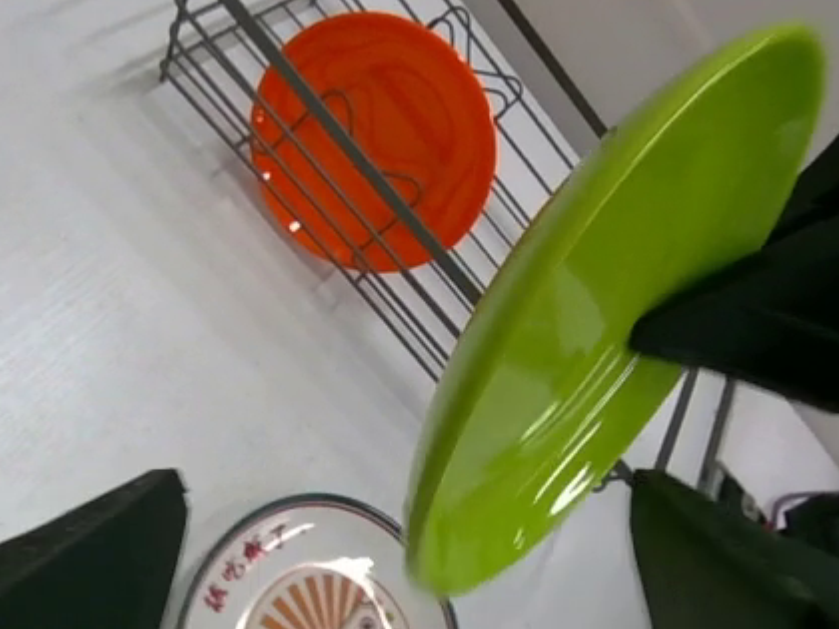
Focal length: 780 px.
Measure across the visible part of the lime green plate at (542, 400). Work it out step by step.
Physical span ≈ 13.5 cm
Edge pixels: (425, 585), (775, 27)
Span in pixels = √((775 - 425)² + (585 - 27)²) = 659 px
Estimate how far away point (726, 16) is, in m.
0.70
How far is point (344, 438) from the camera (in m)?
0.48
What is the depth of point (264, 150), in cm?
47.2
